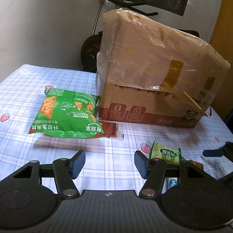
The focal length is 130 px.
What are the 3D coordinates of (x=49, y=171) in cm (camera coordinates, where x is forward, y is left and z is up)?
(8.1, 4.7, -3.8)

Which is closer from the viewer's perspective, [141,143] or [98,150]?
[98,150]

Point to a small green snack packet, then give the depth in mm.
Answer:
(165, 154), 249 mm

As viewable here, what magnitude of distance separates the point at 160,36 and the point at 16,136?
318 millimetres

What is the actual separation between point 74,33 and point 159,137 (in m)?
1.343

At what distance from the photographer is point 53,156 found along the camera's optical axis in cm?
20.6

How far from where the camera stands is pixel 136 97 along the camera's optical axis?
26.3 cm

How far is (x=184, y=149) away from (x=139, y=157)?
0.231m

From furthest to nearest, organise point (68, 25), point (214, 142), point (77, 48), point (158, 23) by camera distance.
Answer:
point (77, 48), point (68, 25), point (214, 142), point (158, 23)

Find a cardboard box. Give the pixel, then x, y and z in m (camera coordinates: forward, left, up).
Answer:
(148, 111), at (0.295, -0.070, 0.012)

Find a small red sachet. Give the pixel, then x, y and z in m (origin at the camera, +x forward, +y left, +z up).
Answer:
(112, 129), at (0.283, 0.009, -0.028)

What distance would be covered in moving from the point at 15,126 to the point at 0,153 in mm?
70

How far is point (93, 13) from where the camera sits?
1.173 m

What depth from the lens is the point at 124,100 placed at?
266mm

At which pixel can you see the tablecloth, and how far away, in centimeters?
[4,100], 27.0 centimeters

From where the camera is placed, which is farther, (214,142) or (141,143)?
(214,142)

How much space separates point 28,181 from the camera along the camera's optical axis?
5.9 centimetres

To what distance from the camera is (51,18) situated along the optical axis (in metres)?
0.827

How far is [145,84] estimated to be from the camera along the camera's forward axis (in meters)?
0.245

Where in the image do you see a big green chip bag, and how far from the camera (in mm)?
(66,114), 211 mm

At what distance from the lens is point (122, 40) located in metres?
0.186

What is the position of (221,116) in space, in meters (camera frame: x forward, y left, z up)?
(0.657, -0.654, 0.008)
